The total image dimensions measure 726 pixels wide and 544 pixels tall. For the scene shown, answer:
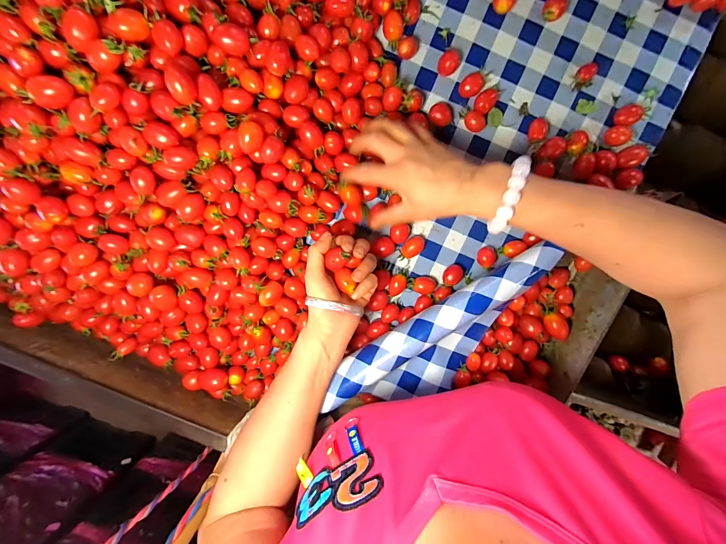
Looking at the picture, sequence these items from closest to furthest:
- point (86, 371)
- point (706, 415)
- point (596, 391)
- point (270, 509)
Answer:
point (706, 415) → point (270, 509) → point (86, 371) → point (596, 391)

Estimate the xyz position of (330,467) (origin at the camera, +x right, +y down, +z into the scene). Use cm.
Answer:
(-2.7, 16.6, 26.8)

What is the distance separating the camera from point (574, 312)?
41.2cm

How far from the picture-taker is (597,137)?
412 mm

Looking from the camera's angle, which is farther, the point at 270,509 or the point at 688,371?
the point at 270,509

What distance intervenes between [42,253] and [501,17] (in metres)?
0.620

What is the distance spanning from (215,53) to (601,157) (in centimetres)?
46.9

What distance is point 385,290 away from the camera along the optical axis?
17.14 inches

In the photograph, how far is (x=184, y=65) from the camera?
0.304 metres

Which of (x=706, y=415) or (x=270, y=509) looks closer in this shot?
(x=706, y=415)

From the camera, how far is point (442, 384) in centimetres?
40.9

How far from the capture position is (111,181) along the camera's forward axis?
34.1 centimetres

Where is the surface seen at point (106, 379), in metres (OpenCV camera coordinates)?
(-0.322, 0.135, 0.395)

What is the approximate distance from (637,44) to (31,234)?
751 mm

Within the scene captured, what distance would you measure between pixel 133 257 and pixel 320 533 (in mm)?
357

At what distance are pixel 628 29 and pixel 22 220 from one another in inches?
29.18

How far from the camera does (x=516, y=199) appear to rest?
11.23 inches

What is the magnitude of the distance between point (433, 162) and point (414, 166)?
0.070 feet

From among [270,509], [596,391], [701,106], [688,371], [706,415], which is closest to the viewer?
[706,415]

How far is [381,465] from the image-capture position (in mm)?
253

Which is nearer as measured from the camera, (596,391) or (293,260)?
(293,260)

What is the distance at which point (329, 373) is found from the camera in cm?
35.9

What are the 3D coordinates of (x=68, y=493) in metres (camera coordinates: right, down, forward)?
(-1.133, 0.855, 1.213)
